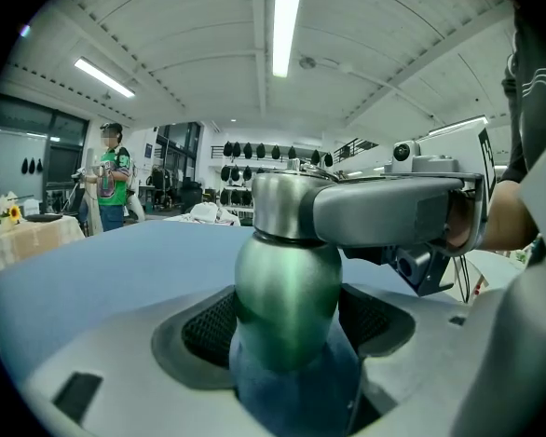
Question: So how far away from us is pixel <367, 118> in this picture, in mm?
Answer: 2349

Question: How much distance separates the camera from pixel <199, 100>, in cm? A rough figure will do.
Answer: 232

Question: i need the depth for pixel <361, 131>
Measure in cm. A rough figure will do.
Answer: 278

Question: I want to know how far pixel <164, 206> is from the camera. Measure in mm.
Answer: 4375

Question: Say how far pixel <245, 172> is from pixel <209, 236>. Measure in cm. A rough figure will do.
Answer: 217

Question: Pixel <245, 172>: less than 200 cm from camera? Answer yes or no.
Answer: no

